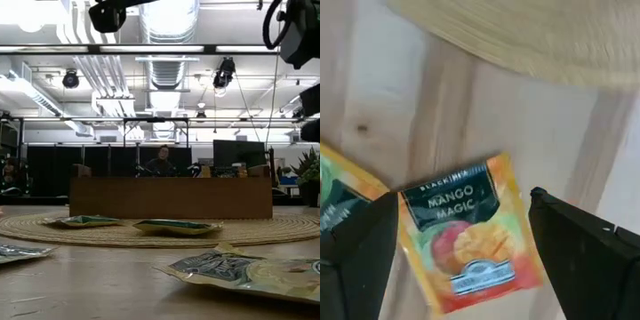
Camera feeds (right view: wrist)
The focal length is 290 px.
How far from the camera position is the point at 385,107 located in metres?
0.13

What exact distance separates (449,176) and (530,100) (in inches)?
2.03

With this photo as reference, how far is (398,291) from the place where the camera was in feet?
0.51

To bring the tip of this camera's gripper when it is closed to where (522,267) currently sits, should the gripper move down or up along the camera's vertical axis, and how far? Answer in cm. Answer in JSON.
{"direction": "down", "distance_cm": 3.9}

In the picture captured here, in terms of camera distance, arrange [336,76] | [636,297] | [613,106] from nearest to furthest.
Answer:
[636,297] → [336,76] → [613,106]

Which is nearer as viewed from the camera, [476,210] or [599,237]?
[599,237]

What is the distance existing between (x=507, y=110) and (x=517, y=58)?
23mm

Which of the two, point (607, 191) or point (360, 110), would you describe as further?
point (607, 191)

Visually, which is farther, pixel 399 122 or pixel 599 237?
pixel 399 122

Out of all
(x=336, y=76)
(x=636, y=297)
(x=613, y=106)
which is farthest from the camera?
(x=613, y=106)

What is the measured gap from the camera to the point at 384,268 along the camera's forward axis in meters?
0.09

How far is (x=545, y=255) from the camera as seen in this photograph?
9.8 centimetres

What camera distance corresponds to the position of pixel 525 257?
15.5 cm

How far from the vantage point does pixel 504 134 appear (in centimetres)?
13.9

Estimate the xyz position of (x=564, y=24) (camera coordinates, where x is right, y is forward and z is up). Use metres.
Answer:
(0.035, 0.127, 0.057)

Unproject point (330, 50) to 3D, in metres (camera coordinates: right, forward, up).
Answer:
(-0.065, 0.117, 0.048)

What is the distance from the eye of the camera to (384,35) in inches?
4.68

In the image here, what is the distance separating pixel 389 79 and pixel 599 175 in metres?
0.11

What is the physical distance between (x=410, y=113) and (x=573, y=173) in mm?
84

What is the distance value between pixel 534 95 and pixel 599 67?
0.098 ft

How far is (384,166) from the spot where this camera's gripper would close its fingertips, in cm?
5.1

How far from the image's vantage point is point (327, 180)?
0.13 metres

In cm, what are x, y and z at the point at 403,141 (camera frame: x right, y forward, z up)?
(-3.6, 13.3, 0.9)

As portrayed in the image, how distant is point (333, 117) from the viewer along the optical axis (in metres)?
0.12

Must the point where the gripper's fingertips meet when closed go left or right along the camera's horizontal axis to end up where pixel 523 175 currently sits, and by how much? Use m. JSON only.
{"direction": "right", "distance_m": 0.025}

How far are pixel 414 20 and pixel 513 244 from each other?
0.383 ft

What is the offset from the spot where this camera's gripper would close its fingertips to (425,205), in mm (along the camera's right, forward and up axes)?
(-23, 31, -5)
